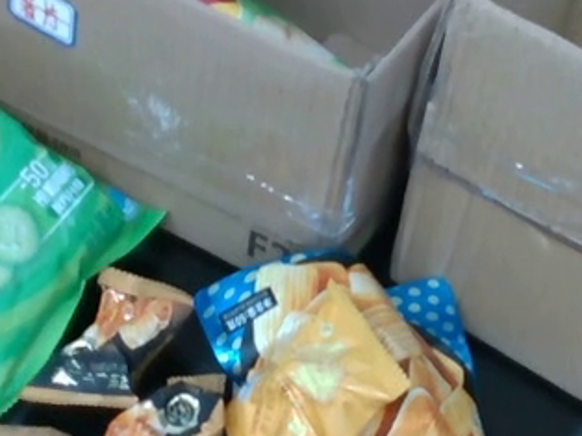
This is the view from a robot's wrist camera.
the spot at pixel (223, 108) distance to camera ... 0.533 metres.
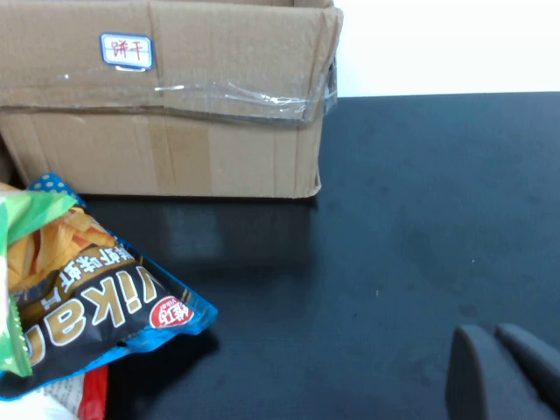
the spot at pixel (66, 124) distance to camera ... 0.459 metres.
